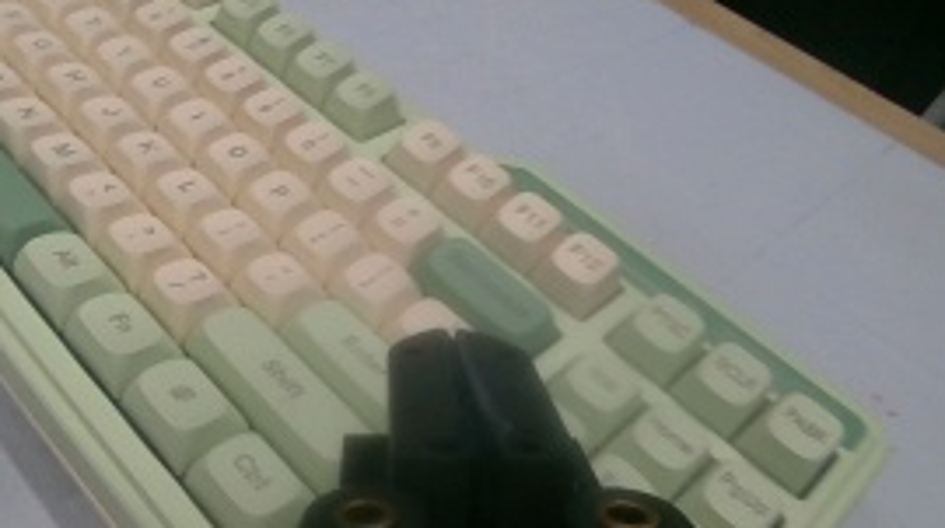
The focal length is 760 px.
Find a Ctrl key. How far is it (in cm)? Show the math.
Location: (246, 487)
Edges: (216, 523), (282, 465)
Apparent size = sqrt((282 - 216)**2 + (523 - 465)**2) = 88 px
True size ~ 1.6 cm
Depth = focal length * true size / apparent size = 760 * 1.6 / 88 = 13.8 cm
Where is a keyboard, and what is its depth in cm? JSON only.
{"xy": [176, 204], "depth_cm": 19.0}
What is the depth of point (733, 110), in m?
0.349
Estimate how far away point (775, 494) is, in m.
0.160
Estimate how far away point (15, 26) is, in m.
0.226
